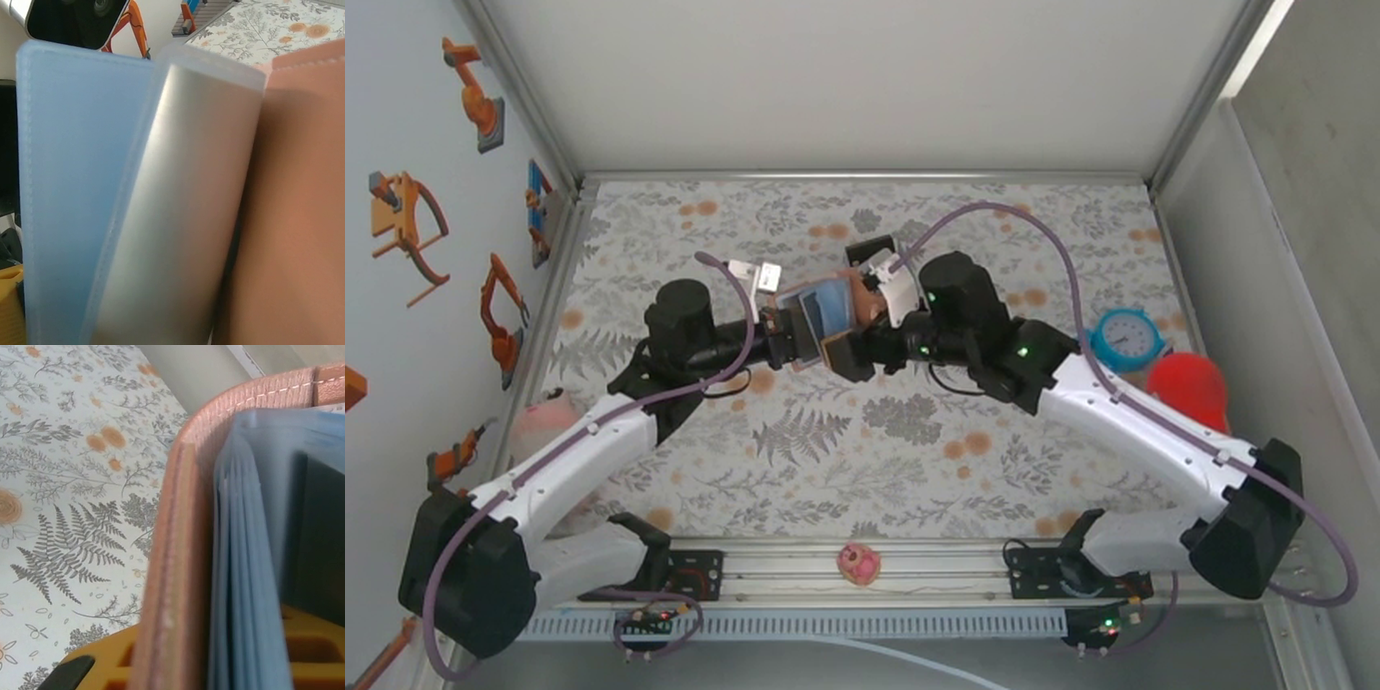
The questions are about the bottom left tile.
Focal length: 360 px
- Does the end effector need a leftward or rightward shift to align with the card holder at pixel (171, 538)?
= left
